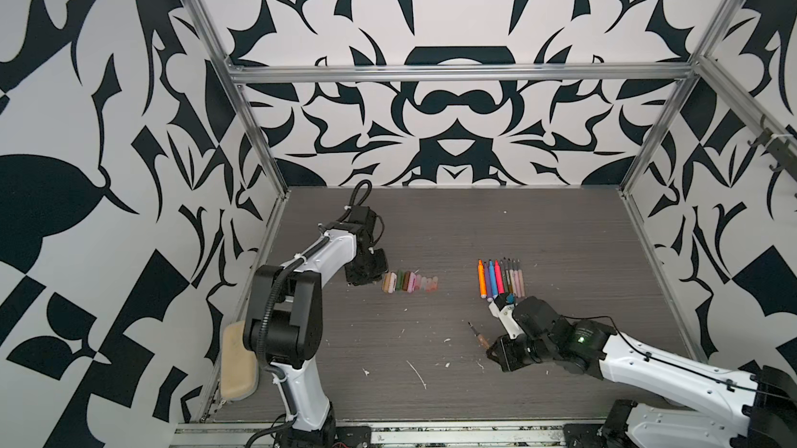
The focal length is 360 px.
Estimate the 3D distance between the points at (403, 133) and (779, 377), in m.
0.977
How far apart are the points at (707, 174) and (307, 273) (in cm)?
96.2
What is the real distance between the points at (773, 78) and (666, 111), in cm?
29.4
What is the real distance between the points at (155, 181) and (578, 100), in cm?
104.2
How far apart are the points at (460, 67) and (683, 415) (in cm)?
85.9
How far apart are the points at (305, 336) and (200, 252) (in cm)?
53.1
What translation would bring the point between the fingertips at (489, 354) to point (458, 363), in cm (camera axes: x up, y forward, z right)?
-4.7, 6.7, -6.4
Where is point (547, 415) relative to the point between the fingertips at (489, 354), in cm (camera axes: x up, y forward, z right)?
-13.4, -0.1, 12.8
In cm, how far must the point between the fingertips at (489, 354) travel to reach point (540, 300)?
23.8
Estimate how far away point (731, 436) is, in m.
0.484
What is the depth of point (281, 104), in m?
1.039
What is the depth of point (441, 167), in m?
1.220
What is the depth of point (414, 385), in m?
0.835
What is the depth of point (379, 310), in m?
0.963
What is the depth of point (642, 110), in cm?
105.4
